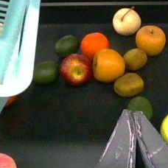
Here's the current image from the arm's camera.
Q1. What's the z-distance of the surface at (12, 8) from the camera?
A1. Looks like 596mm.

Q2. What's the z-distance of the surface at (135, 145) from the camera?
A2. Looks like 85mm.

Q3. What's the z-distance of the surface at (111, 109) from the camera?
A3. Looks like 675mm.

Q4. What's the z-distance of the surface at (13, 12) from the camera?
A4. Looks like 603mm.

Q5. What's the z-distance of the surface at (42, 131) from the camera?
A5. Looks like 636mm.

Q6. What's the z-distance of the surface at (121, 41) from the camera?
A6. Looks like 890mm.

